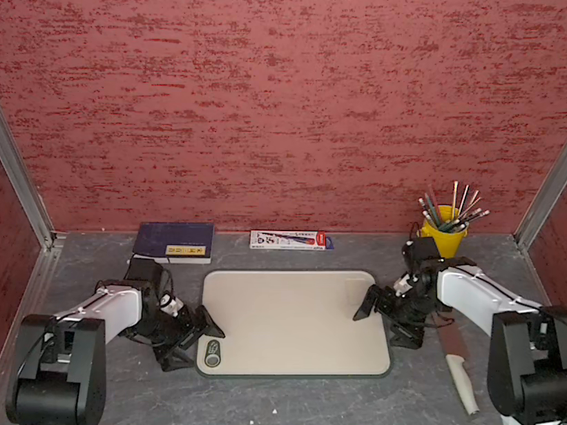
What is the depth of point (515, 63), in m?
0.928
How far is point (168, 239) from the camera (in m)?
1.210
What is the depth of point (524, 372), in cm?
58.8
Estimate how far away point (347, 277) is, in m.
1.146
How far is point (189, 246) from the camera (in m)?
1.192
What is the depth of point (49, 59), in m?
0.928
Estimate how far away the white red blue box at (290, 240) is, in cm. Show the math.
Edge pixels: (246, 240), (333, 240)
Actual span ≈ 21.1 cm
Span in the image = 333 - 246 = 87 px
Focal length ≈ 500 px
Distance = focal length * actual span / span in the image = 500 * 21.1 / 87 = 121.3 cm
